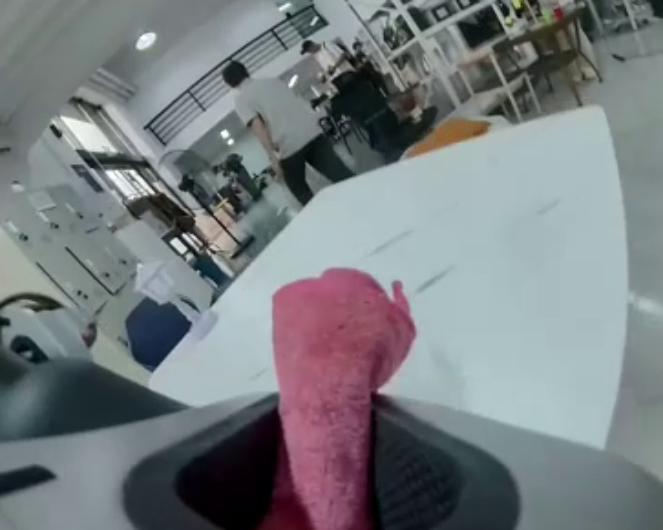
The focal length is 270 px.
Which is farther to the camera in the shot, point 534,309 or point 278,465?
point 534,309

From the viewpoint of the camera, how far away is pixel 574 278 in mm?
172

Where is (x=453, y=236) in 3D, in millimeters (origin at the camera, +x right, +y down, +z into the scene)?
(141, -32, 303)

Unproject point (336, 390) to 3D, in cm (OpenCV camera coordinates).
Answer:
(0.2, 3.9, 8.1)

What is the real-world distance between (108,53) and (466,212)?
307.9cm

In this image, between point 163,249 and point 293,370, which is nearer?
point 293,370

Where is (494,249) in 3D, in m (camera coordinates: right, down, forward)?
(0.159, -0.014, 0.249)

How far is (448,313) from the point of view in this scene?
0.233 meters

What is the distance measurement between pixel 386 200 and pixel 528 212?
0.897 ft

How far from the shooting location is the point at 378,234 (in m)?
0.418

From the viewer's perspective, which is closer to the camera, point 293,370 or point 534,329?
point 293,370

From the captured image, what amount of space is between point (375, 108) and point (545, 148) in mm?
2259

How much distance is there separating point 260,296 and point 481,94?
8.128 ft

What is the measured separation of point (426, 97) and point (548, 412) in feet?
8.695

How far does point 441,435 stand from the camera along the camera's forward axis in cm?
7.7

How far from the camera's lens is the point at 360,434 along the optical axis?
0.080 m

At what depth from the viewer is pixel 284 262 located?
0.579m

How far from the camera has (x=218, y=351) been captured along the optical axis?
1.500ft

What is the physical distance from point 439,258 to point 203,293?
102.91 inches

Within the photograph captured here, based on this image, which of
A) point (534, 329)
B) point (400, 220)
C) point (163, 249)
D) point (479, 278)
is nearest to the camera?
point (534, 329)

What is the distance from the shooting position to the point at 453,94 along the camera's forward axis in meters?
1.991

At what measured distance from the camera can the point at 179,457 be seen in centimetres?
6.3

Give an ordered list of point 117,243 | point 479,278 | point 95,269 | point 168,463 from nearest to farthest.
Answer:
point 168,463 < point 479,278 < point 95,269 < point 117,243
